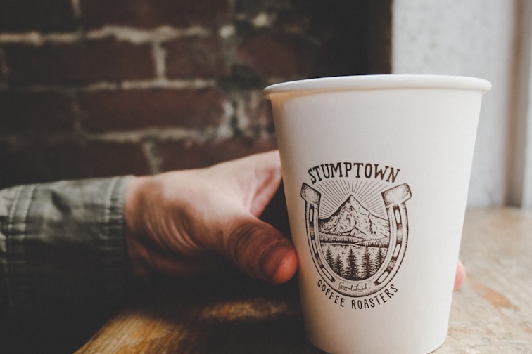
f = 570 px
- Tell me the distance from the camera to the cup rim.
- About 9.2 inches
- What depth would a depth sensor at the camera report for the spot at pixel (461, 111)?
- About 9.9 inches
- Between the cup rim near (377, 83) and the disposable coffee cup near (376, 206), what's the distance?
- About 2.0 inches
